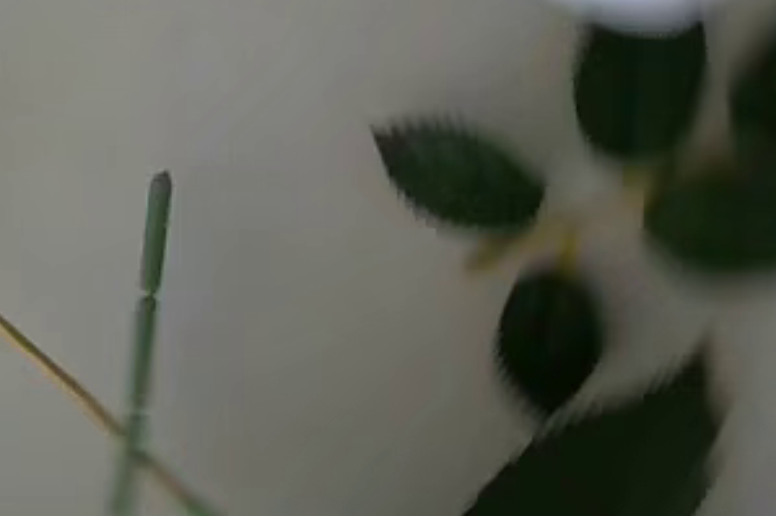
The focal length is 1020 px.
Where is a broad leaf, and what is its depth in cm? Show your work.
Position in the image: (434, 167)
Edges: (374, 134), (534, 214)
Size in pixels = sqrt((534 - 374)^2 + (214 - 134)^2) = 179 px
Physical size ≈ 4.6 cm
Depth = focal length * physical size / size in pixels = 1020 * 4.6 / 179 = 26.2 cm
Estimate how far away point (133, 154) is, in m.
0.275
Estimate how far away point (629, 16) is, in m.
0.245
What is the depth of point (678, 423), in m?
0.261
